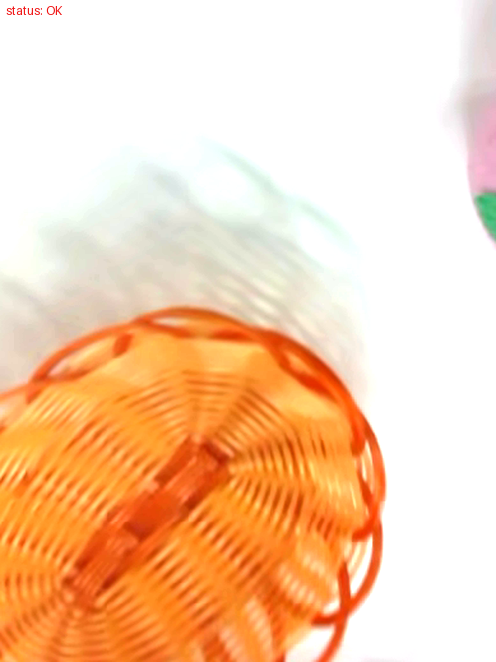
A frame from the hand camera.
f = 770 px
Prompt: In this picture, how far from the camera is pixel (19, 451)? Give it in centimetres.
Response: 24.0

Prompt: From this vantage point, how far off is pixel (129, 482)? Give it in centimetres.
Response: 25.2

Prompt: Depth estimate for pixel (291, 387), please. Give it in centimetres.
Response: 22.2

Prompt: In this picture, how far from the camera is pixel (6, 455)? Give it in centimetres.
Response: 23.8

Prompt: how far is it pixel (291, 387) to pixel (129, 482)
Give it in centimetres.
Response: 6.8

